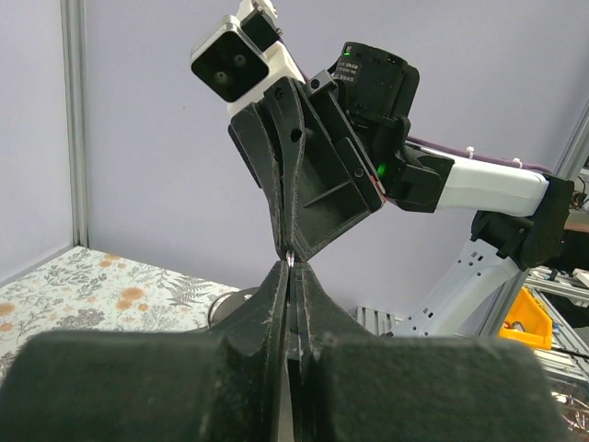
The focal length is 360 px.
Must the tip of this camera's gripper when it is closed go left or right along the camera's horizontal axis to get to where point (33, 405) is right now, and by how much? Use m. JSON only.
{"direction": "left", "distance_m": 0.018}

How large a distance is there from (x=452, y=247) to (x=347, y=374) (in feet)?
2.73

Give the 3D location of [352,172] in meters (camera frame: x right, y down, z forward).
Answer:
(0.034, -0.033, 0.221)

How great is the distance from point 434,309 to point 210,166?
0.56 meters

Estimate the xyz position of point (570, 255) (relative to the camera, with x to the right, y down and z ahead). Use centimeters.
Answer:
(102.1, 11.1, 132.0)

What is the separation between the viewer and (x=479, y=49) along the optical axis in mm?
638

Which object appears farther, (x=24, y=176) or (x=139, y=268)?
(x=139, y=268)

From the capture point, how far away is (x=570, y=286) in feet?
3.94

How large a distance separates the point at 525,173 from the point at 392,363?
46.6 cm

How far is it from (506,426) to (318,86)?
227mm

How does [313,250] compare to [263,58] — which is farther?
[263,58]

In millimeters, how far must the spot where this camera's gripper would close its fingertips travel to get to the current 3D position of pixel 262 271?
748

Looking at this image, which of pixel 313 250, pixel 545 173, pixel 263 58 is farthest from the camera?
pixel 545 173

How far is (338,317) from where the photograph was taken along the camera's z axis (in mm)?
88

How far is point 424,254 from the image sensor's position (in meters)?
0.81

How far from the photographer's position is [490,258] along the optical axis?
1.571ft

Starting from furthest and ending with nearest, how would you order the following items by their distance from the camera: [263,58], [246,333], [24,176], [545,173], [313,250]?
[24,176], [545,173], [263,58], [313,250], [246,333]

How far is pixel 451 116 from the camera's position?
687 mm

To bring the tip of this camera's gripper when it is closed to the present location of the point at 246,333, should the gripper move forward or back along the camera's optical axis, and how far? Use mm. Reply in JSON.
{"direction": "back", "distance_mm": 74}

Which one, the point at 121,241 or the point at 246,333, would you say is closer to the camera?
the point at 246,333

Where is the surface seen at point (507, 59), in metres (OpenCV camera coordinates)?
(0.380, -0.300, 0.637)

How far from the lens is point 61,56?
2.454 feet

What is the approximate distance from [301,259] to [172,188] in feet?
2.43

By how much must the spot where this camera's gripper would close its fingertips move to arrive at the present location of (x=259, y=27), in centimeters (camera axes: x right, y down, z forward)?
(-2.0, -14.6, 7.9)

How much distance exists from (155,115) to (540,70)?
0.77 metres

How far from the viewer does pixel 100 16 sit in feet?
2.40

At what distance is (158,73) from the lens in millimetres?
756
